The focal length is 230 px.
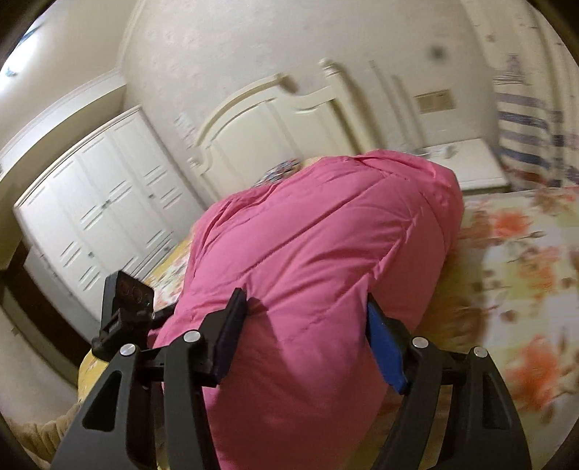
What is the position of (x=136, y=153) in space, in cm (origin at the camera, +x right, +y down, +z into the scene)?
(-160.7, -85.8, 184.8)

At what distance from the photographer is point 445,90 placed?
25.09 inches

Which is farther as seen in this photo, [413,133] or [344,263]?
[413,133]

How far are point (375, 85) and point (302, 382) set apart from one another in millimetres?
1114

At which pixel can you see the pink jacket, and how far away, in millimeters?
(319, 253), 116 millimeters

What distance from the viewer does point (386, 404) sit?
0.132m

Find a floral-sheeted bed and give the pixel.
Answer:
(526, 253)

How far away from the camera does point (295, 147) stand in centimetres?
124.7

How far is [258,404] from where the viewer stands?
72 mm

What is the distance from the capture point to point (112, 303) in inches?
7.77

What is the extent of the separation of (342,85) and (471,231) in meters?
0.916

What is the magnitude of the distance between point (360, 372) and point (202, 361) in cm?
7.0

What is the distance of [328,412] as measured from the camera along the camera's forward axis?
7.3 centimetres

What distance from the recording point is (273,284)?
111 millimetres

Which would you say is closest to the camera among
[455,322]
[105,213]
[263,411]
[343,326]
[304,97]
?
[263,411]

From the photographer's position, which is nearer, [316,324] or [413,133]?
[316,324]

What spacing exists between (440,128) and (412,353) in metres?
1.092

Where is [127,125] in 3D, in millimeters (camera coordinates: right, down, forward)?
(-1737, -1183, 1732)

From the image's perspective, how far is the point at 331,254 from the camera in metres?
0.115
